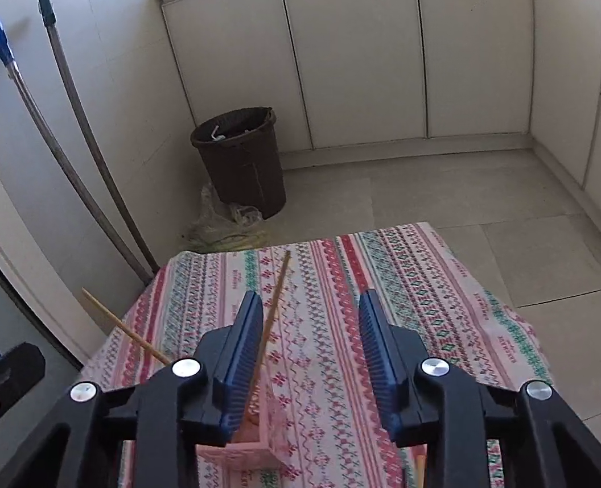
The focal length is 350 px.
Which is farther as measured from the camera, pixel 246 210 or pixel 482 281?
pixel 246 210

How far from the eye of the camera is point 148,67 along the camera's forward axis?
2.777 ft

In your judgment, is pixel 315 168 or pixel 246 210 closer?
pixel 246 210

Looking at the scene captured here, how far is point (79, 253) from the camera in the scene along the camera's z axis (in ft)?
1.983

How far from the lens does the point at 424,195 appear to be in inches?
39.53

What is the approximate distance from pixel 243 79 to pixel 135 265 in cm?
70.6

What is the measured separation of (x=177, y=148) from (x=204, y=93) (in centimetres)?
21.5

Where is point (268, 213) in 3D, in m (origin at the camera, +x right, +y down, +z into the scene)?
(-0.094, -0.090, 1.044)

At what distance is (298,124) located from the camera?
1.107m

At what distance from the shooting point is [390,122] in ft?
3.514

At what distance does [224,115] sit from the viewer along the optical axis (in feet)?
3.402

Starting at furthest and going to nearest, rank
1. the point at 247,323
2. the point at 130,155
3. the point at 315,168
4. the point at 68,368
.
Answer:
1. the point at 315,168
2. the point at 130,155
3. the point at 68,368
4. the point at 247,323

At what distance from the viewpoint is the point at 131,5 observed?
722 mm

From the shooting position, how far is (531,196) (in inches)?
35.13

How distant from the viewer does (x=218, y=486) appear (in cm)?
28.7

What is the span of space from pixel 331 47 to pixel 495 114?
59.3cm

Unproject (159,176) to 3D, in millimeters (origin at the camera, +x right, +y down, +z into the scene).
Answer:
(-397, -185, 918)

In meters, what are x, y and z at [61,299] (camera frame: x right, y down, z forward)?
(-0.358, 0.090, 0.434)

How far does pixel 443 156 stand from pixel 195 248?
881mm

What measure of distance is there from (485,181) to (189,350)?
98.3 centimetres

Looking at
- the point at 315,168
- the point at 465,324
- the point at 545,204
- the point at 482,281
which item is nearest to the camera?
the point at 465,324

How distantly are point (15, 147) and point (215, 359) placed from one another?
0.612 meters

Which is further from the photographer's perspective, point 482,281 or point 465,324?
point 482,281
